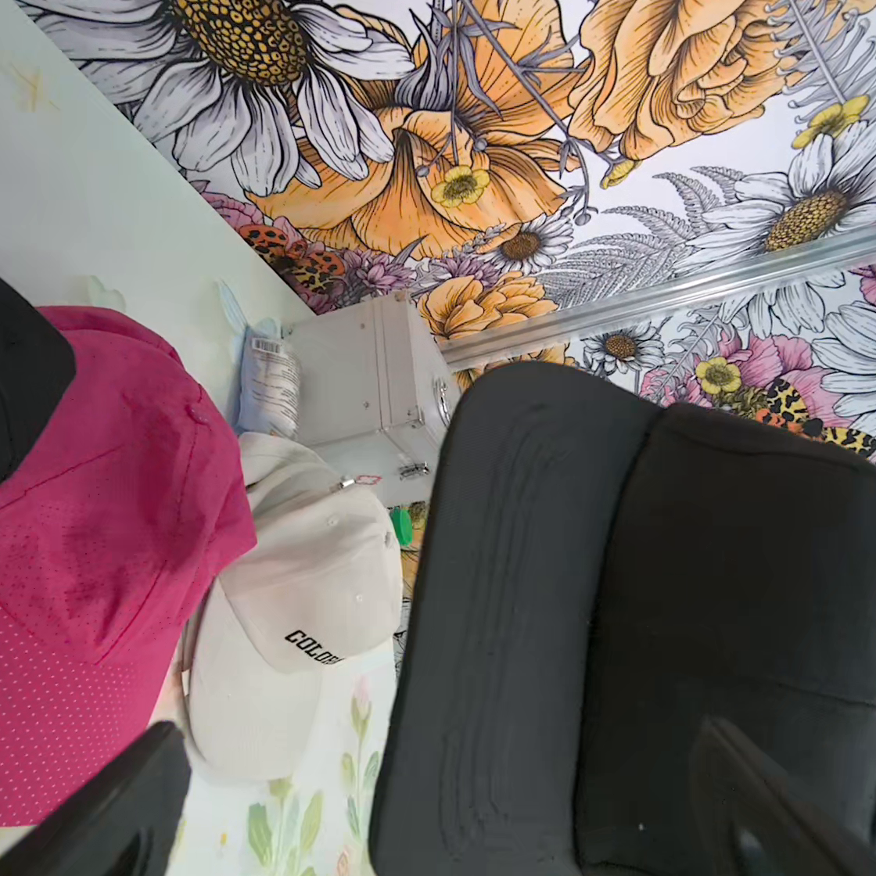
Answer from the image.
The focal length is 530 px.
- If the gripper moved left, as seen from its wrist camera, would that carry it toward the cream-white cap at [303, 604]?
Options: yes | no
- yes
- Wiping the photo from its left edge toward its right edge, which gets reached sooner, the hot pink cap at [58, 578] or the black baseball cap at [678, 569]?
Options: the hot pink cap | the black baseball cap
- the hot pink cap
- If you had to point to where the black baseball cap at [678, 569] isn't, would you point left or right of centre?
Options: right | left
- left
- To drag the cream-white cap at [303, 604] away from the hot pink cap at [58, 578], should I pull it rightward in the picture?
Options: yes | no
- yes
